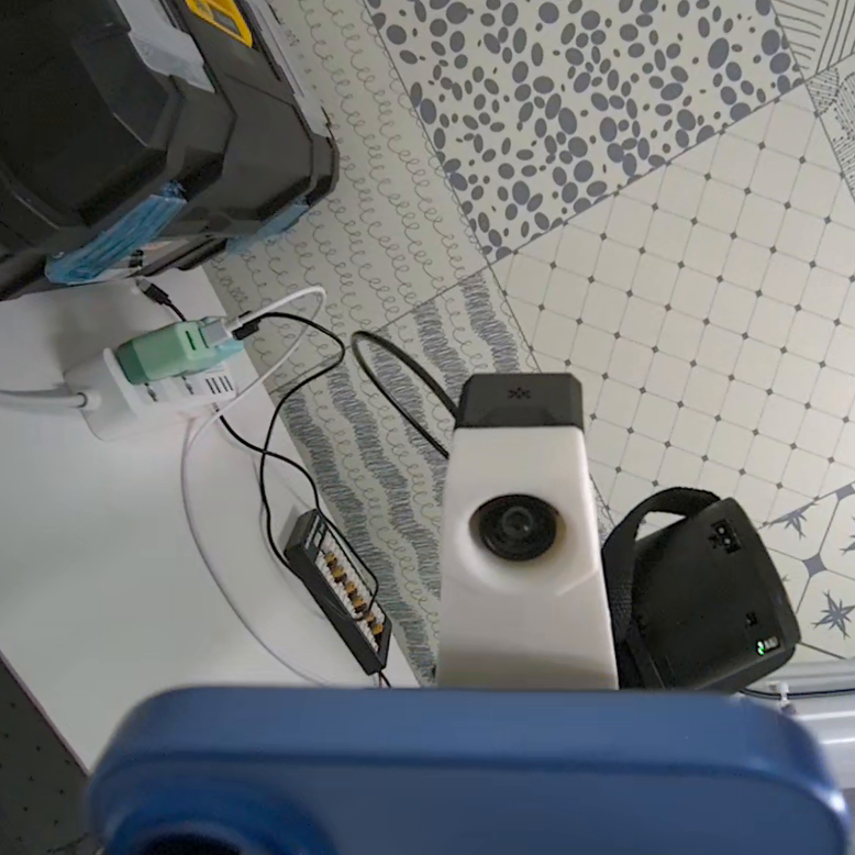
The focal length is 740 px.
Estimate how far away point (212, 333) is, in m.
0.485
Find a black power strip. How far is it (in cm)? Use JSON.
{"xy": [319, 555], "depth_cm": 64.0}
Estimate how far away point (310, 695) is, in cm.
7.2
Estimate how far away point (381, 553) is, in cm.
79.4
